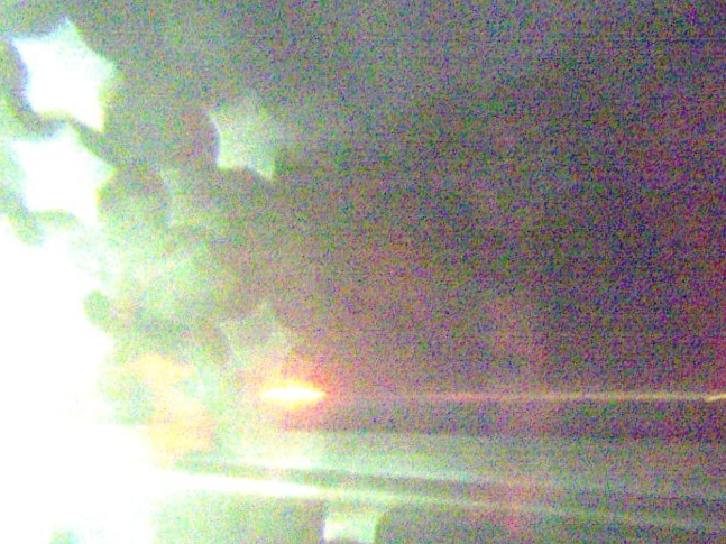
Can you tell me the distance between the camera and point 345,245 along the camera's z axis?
7803 centimetres

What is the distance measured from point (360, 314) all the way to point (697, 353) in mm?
24239

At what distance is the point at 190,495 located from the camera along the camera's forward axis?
17958mm

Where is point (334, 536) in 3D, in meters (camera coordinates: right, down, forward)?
(-0.29, 2.71, 11.87)

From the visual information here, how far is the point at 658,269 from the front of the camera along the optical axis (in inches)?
2145

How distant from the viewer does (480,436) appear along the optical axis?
47.9ft

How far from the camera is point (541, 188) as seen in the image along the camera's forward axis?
76.4m

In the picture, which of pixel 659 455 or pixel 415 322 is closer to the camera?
pixel 659 455

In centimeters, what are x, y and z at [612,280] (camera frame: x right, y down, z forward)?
(1228, 33, 5463)

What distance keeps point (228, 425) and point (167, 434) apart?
172cm

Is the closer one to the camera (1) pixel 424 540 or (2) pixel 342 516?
(1) pixel 424 540

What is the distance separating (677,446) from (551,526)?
181cm

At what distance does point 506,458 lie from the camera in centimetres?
1406

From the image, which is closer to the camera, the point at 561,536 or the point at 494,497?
the point at 561,536

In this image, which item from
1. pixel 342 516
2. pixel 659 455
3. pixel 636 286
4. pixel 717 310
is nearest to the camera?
pixel 659 455

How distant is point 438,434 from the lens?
15.4m

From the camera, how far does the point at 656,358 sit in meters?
46.2

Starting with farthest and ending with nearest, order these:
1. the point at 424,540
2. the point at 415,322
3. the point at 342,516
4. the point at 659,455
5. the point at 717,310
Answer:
the point at 415,322 > the point at 717,310 > the point at 342,516 > the point at 659,455 > the point at 424,540

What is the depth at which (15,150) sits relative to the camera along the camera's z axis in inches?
50.2

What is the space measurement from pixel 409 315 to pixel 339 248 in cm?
1617

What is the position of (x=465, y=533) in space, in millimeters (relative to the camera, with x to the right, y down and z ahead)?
(1085, 2719, 11869)

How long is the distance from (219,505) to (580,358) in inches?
1420

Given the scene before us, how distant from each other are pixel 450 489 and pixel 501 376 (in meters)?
36.9
